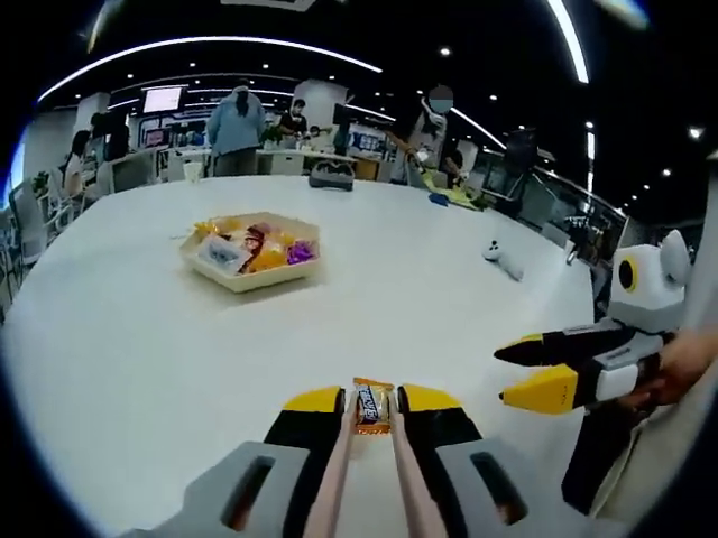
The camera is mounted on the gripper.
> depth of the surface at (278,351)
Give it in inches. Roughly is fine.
8 inches.
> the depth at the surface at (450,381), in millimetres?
203 millimetres.
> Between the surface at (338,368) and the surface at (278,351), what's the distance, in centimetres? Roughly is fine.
6 centimetres.
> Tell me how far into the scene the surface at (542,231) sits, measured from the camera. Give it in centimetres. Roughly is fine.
387 centimetres.
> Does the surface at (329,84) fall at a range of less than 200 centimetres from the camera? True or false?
False.
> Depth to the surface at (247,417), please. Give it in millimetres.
133 millimetres.
